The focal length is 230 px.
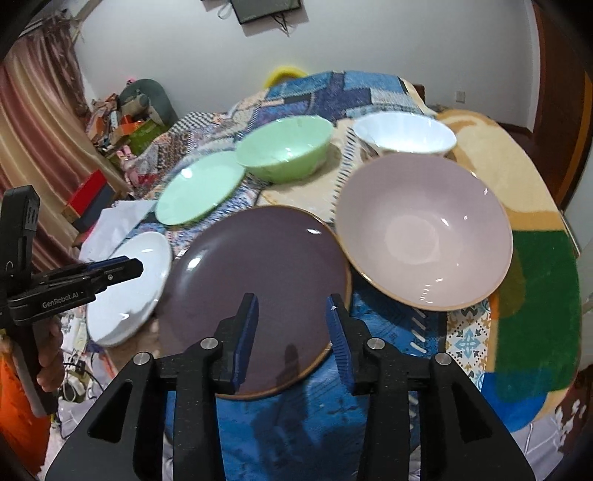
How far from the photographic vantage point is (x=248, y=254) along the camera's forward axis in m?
0.232

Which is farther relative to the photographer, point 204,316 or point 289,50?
point 289,50

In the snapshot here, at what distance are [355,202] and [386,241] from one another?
4.8 cm

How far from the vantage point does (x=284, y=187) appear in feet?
0.938

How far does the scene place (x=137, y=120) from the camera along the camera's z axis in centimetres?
126.7

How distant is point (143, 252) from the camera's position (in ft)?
1.031

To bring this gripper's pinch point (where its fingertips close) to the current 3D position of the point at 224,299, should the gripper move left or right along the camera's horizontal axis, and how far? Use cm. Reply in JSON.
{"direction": "left", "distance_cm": 6.4}

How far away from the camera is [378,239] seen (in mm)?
201

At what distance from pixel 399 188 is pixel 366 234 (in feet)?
0.213

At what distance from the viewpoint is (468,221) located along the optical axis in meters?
0.169

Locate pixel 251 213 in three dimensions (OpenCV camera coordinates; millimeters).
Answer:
(-42, -36, 253)

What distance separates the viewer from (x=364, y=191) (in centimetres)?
20.0

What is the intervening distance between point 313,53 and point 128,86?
144.7 centimetres

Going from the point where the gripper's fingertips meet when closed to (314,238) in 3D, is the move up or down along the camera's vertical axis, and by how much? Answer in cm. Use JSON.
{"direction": "up", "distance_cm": 4.3}

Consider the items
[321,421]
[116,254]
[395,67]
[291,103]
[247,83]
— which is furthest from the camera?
[247,83]

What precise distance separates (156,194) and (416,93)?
0.978 m

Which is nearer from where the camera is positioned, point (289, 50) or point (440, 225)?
point (440, 225)

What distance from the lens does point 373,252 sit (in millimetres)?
187

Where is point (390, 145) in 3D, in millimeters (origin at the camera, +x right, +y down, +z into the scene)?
(153, -154, 302)

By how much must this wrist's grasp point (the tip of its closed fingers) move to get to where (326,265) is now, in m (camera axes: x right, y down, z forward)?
(0.030, -0.020, 0.061)

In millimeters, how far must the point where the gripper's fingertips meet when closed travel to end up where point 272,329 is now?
56

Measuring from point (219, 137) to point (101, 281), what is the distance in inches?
24.30

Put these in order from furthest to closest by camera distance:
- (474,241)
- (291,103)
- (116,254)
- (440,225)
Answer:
(291,103) > (116,254) > (440,225) > (474,241)

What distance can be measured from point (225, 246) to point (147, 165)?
962mm

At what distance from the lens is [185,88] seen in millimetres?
1289

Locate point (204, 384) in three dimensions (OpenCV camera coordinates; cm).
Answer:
(-2.6, 4.2, 5.7)

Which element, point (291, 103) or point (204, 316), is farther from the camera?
point (291, 103)
